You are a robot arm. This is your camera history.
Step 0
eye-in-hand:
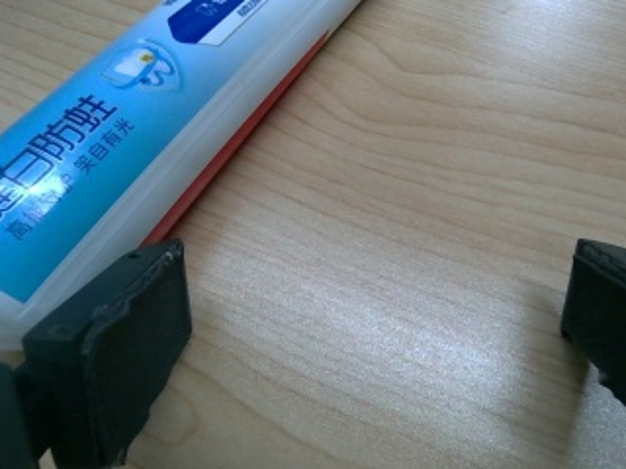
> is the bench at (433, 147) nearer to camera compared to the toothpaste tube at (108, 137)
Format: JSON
{"estimate": false}
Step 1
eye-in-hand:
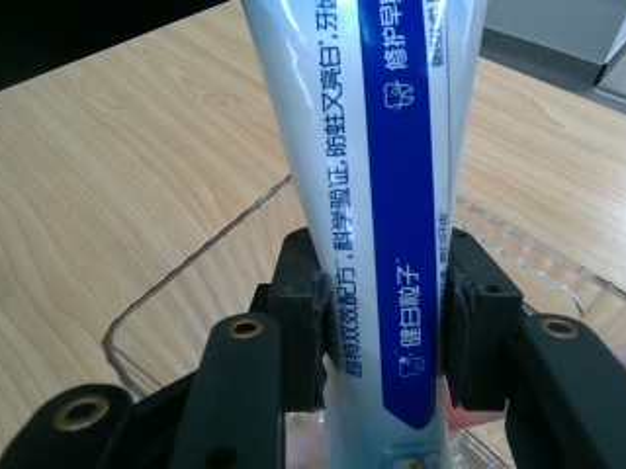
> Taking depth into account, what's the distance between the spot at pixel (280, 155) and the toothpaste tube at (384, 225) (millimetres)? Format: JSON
{"estimate_mm": 239}
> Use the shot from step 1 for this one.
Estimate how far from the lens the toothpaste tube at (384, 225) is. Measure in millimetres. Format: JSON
{"estimate_mm": 75}
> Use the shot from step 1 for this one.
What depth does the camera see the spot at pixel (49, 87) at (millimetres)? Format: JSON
{"estimate_mm": 386}
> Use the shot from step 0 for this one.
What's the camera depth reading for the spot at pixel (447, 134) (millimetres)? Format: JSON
{"estimate_mm": 127}
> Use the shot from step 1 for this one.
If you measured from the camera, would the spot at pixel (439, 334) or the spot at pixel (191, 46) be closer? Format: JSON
{"estimate": "spot at pixel (439, 334)"}
